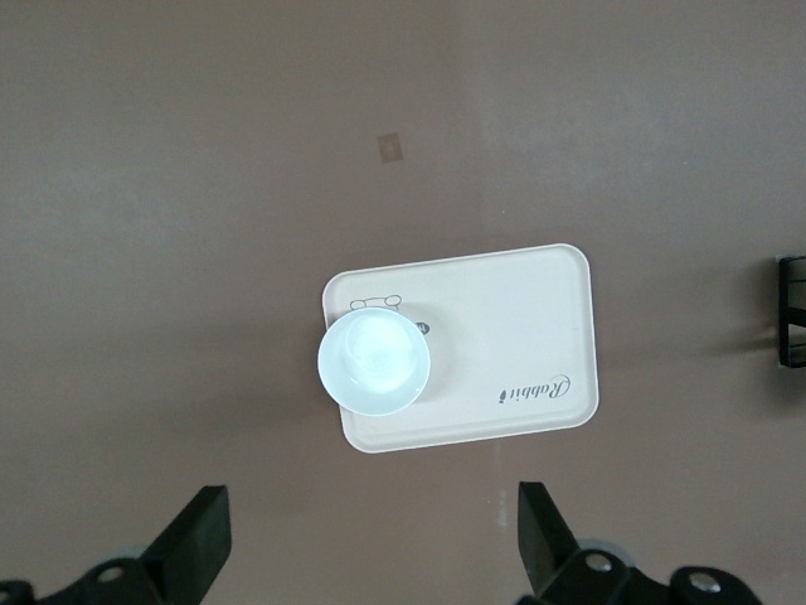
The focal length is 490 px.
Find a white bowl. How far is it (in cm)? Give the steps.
Position in the image: (373, 352)
Edges: (319, 361), (430, 361)
Span in the image = 430 - 319 = 111 px
Physical span ~ 11.9 cm
Depth = focal length * physical span / span in the image = 490 * 11.9 / 111 = 52.5 cm
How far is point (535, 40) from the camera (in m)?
0.521
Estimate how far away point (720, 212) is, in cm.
55.2
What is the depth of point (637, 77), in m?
0.528
